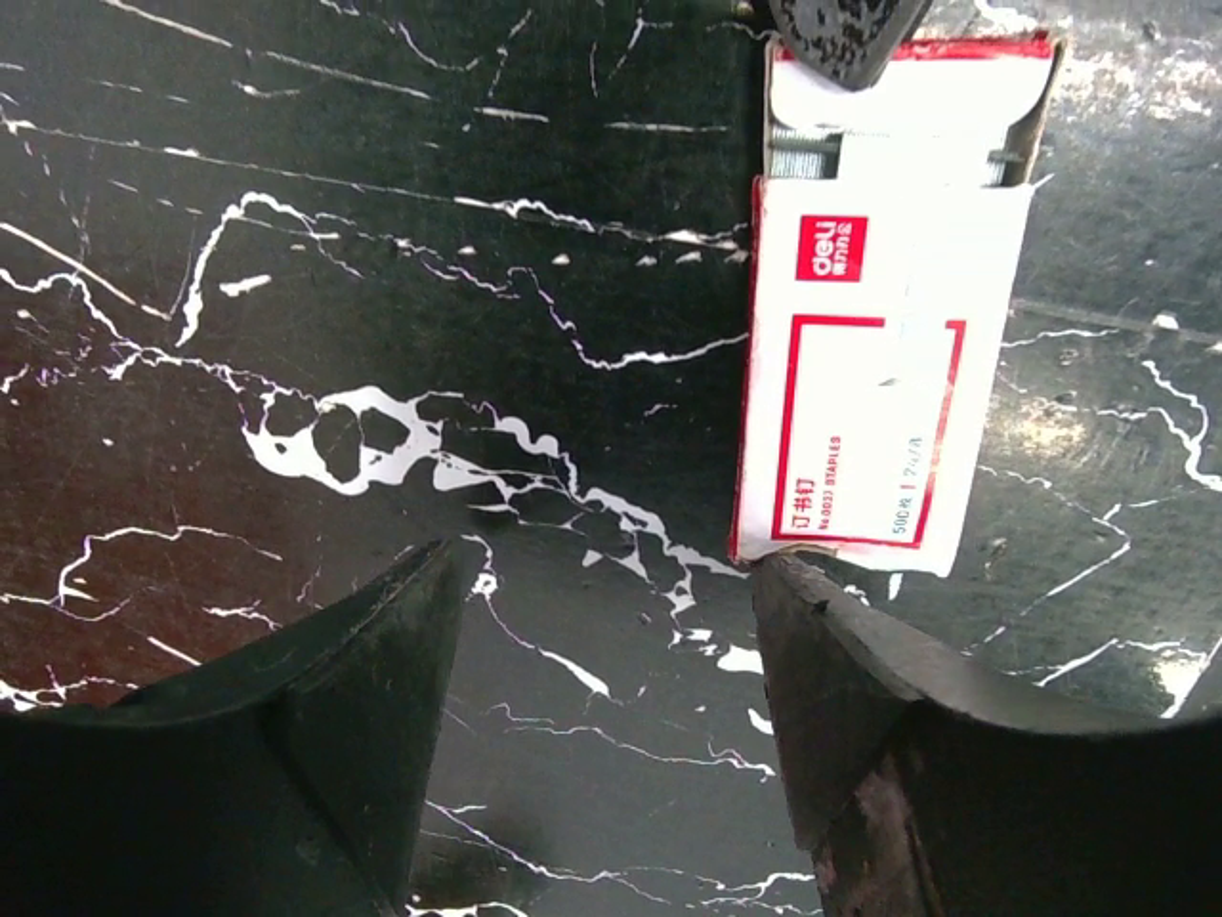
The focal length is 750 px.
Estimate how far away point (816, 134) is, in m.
0.11
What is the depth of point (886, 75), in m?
0.11
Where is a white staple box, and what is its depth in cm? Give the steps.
Position in the image: (884, 363)
Opposite edges: (751, 277), (1010, 293)
Size in the image = sqrt((1010 - 751)^2 + (293 - 277)^2) = 259 px
Real size ≈ 4.0 cm
Depth = focal length * real size / size in the image = 750 * 4.0 / 259 = 11.6 cm
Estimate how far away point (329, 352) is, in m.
0.15
